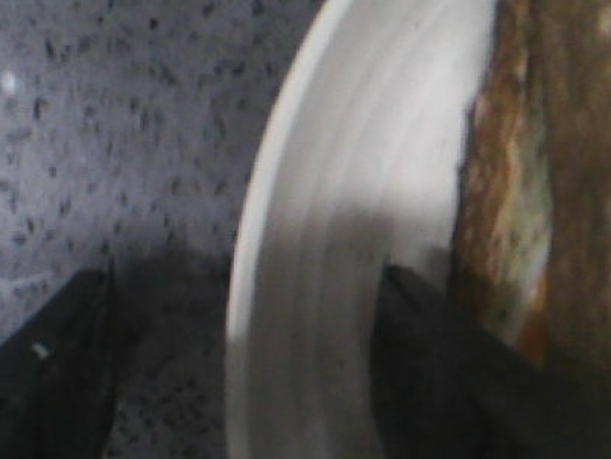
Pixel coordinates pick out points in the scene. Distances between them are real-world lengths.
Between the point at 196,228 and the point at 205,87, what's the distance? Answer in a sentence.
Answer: The distance separating the point at 196,228 and the point at 205,87 is roughly 2.4 cm.
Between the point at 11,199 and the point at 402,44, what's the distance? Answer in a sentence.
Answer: The distance separating the point at 11,199 and the point at 402,44 is roughly 7.0 cm.
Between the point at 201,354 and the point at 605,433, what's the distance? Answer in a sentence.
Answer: The distance separating the point at 201,354 and the point at 605,433 is roughly 6.9 cm.
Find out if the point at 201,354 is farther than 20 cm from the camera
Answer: No
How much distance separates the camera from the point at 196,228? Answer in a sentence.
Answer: The depth of the point at 196,228 is 12.8 cm.
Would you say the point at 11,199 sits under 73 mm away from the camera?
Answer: No
